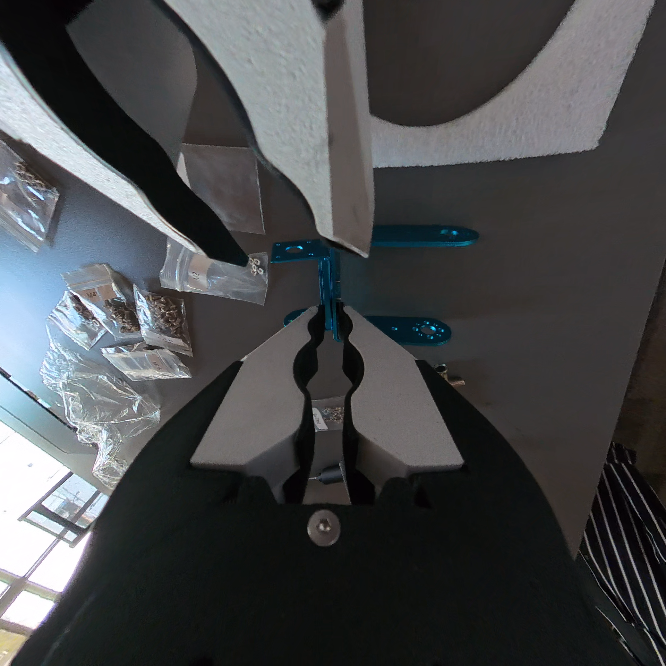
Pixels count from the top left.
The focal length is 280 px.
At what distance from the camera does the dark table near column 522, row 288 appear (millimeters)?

The dark table near column 522, row 288 lies at roughly 145 mm from the camera.

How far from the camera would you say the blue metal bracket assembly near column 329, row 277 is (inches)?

From the lens, the blue metal bracket assembly near column 329, row 277 is about 5.1 in away.

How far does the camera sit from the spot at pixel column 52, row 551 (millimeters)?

The z-distance from the camera to the spot at pixel column 52, row 551 is 2608 mm.

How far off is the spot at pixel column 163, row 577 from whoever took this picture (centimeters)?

Along the camera's viewing axis, the spot at pixel column 163, row 577 is 4.5 cm out.

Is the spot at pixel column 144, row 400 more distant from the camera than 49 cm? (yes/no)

No.

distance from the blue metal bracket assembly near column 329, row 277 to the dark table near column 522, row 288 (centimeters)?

The distance separating the blue metal bracket assembly near column 329, row 277 and the dark table near column 522, row 288 is roughly 10.1 cm.

